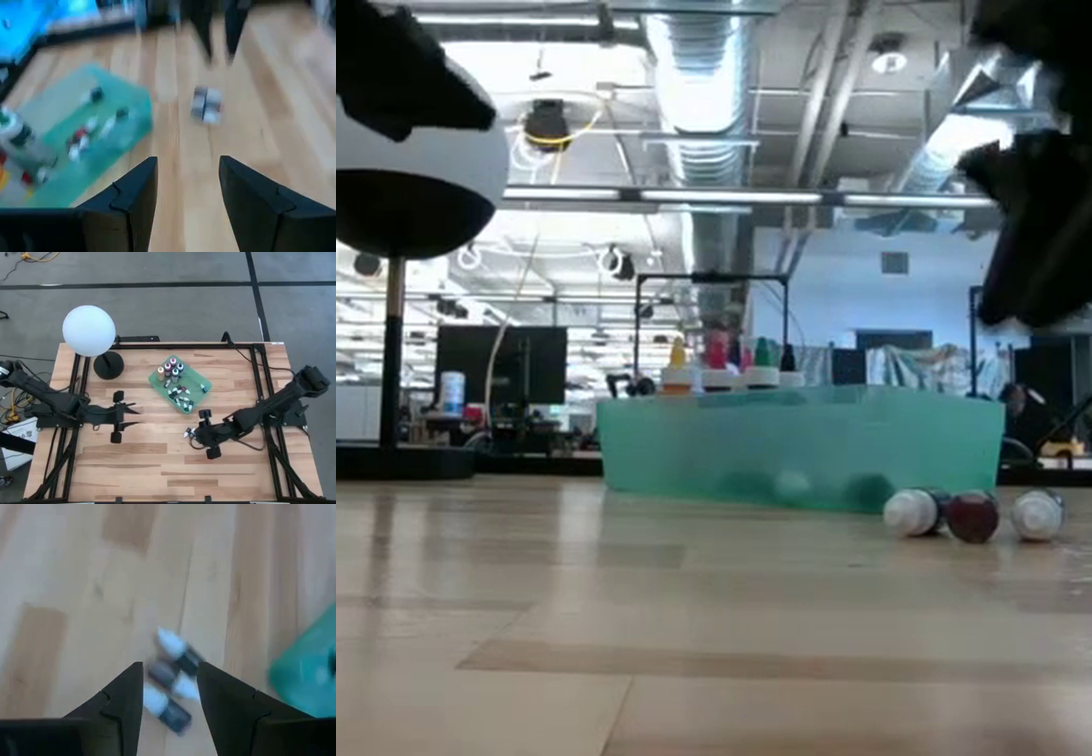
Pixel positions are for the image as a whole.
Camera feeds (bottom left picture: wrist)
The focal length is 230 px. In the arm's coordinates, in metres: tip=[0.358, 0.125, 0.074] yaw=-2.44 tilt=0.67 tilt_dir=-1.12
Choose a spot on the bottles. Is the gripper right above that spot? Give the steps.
Bottles: pixel (169, 679)
Spot straight below the gripper: (141, 681)
Error right in the picture ~ 0.019 m
Error up in the picture ~ 0.001 m
Picture right, in the arm's axes = (cos(yaw), sin(yaw)) = (cos(-2.44), sin(-2.44)) = (-0.764, -0.645)
Picture up, in the arm's axes = (-sin(yaw), cos(yaw)) = (0.645, -0.764)
Move = error right * picture right + error up * picture up = 0.019 * (-0.764, -0.645) + 0.001 * (0.645, -0.764) = (-0.014, -0.013) m
Target = tip + move = (0.358, 0.125) + (-0.014, -0.013) = (0.344, 0.112) m
Length of the move = sqrt((-0.014)**2 + (-0.013)**2) = 0.019 m
Lined up (within 0.02 m)? 0.019 < 0.02, so yes
